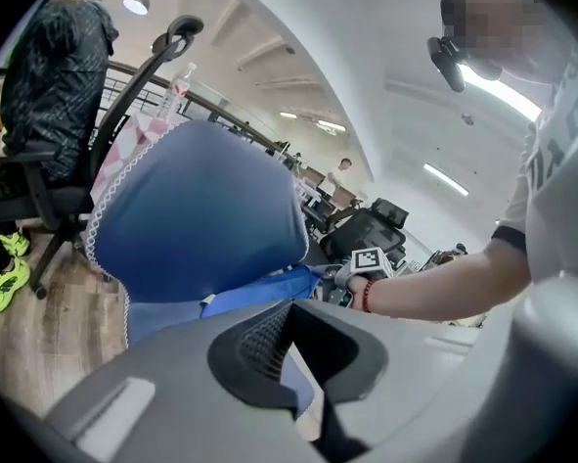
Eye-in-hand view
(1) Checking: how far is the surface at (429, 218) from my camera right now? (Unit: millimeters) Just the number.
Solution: 3301
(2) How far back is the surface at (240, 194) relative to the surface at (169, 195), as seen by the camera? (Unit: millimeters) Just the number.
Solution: 89
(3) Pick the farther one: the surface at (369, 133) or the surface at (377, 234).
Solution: surface at (369, 133)
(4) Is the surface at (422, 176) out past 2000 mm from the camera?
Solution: Yes.
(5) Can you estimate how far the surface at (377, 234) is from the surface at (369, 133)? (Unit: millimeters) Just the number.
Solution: 2681
